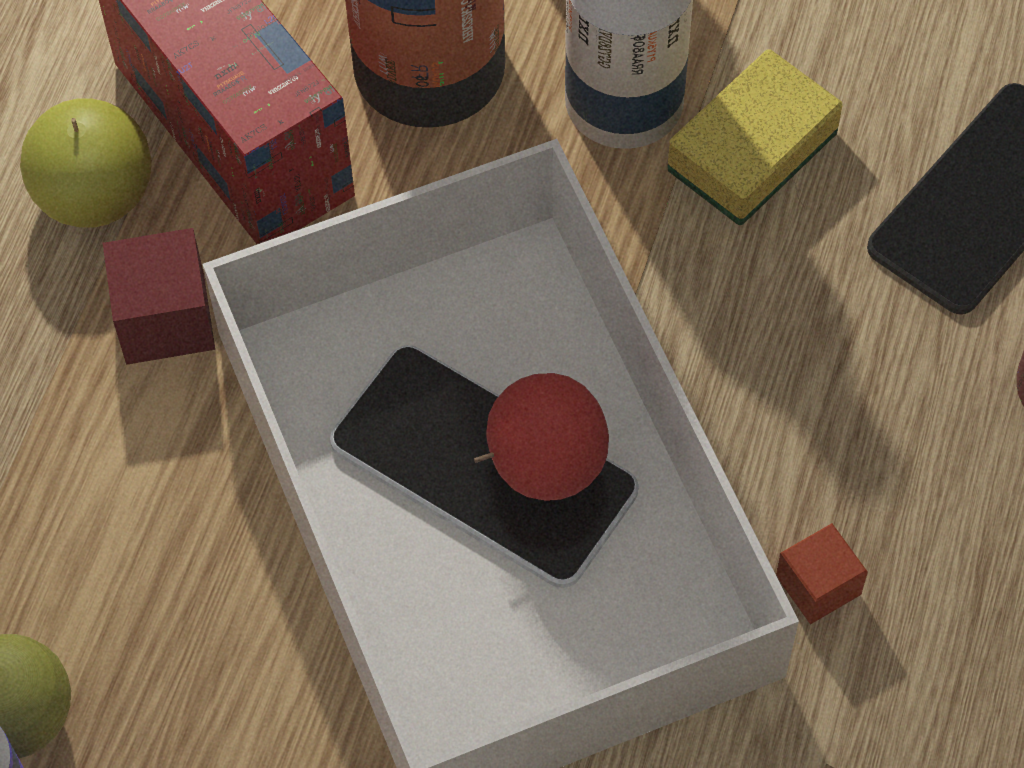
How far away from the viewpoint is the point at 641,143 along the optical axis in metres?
1.446

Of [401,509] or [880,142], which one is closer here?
[401,509]

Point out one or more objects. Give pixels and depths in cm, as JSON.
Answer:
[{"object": "block", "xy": [158, 296], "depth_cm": 135.1}]

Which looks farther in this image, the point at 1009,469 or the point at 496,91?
the point at 496,91

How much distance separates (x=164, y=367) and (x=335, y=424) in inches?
3.98

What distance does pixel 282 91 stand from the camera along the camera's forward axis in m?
1.350

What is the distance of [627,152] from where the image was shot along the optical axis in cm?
144.8

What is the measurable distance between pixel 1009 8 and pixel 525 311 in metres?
0.348

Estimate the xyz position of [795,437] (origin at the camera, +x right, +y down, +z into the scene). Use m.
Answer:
(0.151, 0.029, 1.365)

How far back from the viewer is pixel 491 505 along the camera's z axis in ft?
4.377

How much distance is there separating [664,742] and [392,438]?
0.711ft

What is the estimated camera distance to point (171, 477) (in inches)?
53.39

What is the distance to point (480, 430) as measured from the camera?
53.33 inches

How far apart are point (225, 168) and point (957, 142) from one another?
1.346ft

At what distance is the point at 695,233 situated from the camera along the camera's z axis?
1.424m

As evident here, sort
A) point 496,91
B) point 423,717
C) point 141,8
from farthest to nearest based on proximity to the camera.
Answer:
point 496,91, point 141,8, point 423,717

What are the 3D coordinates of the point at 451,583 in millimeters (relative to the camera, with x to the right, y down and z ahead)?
(-31, 103, 1323)

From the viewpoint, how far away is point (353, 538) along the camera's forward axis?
1335 mm
